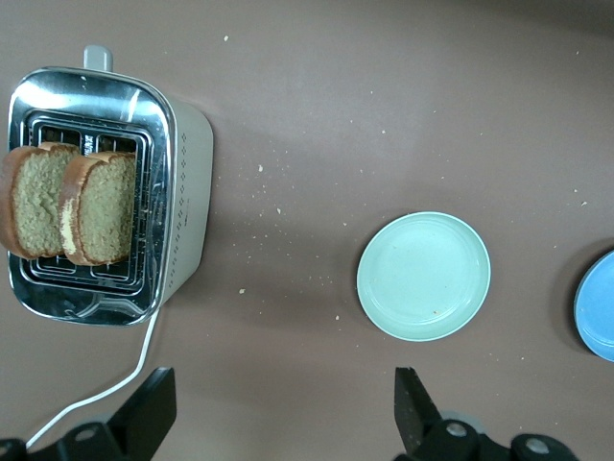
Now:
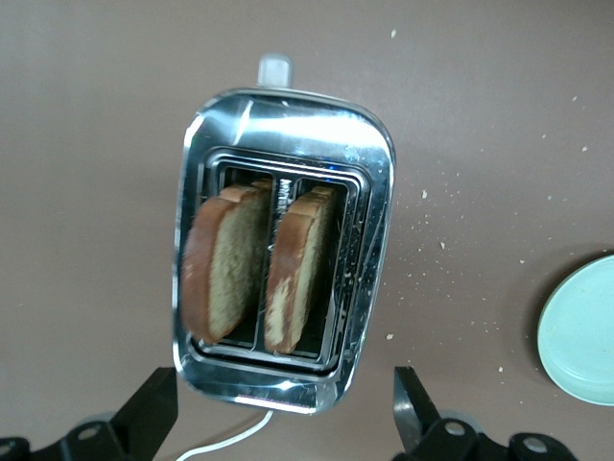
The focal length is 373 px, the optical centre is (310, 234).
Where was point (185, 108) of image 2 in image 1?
hidden
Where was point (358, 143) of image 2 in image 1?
[140, 109]
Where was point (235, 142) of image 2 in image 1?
[47, 106]
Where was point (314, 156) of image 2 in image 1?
[108, 117]
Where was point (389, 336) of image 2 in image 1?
[242, 291]
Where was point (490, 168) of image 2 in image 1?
[312, 147]
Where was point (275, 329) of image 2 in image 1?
[68, 240]
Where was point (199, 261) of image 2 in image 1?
[3, 186]
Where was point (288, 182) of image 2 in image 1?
[91, 138]
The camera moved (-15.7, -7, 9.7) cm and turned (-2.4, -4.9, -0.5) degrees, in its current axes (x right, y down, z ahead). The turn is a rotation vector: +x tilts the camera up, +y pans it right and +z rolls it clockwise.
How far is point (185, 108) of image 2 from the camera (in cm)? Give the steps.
Same point in image 1: hidden, so can't triangulate
Depth by eye ~ 42.6 cm
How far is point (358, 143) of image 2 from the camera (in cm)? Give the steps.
Same point in image 1: (140, 109)
Lens distortion: small
Corrected for the turn = (140, 109) rotated by (2.4, 4.9, 0.5) degrees = (176, 95)
Parallax in x = 176 - 358 = -182 px
Pixels from centre = 176 - 310 = -134 px
Depth = (focal length * move right - pixels from centre * move ahead) / parallax = (373 * (-15.7) - (-134) * 9.7) / (-182) = (-5856.1 - (-1299.8)) / (-182) = -4556.3 / (-182) = 25.0 cm
